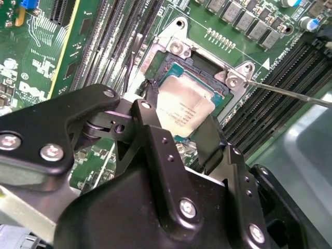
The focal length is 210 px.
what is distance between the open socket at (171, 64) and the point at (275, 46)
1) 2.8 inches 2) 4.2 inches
1) 2.8 inches
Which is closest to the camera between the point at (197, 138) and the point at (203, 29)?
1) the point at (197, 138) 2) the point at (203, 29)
2) the point at (203, 29)
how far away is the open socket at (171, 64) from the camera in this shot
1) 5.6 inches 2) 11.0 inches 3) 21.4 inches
1) 5.6 inches
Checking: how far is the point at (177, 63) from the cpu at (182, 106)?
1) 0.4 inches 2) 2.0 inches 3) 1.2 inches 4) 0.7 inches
3) 1.2 inches
